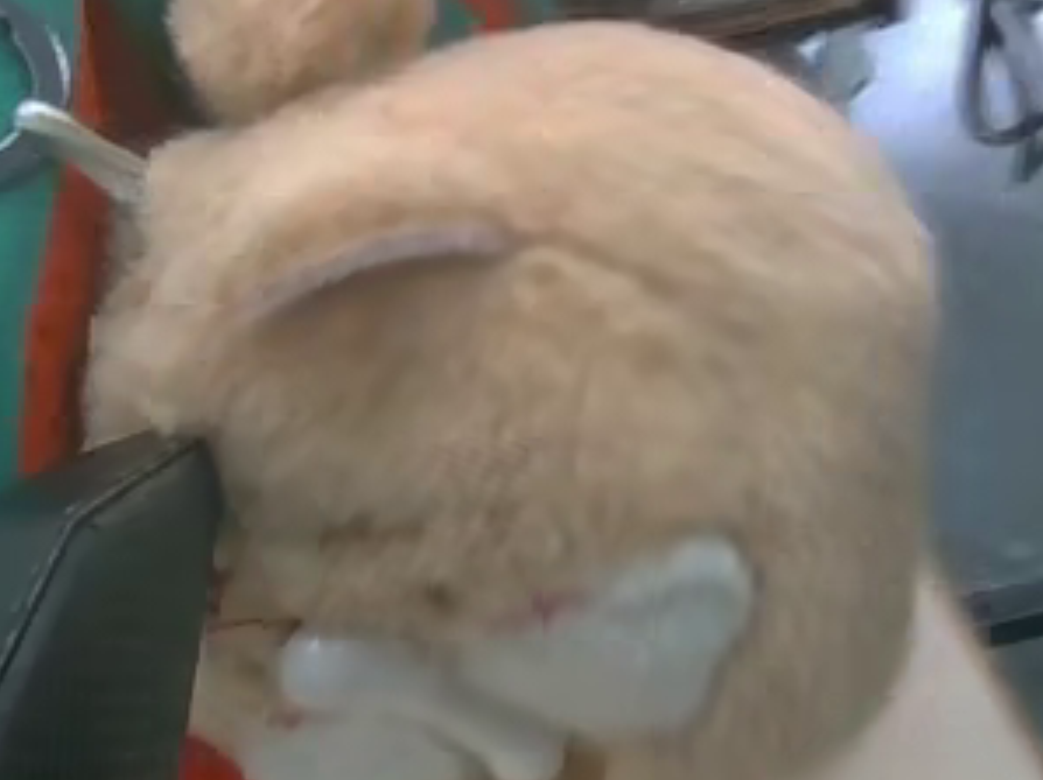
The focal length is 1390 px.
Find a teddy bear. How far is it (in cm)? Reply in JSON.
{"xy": [537, 323], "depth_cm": 9.5}
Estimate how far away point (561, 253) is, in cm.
9.6
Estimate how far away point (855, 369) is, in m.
0.101
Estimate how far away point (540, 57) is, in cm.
10.4
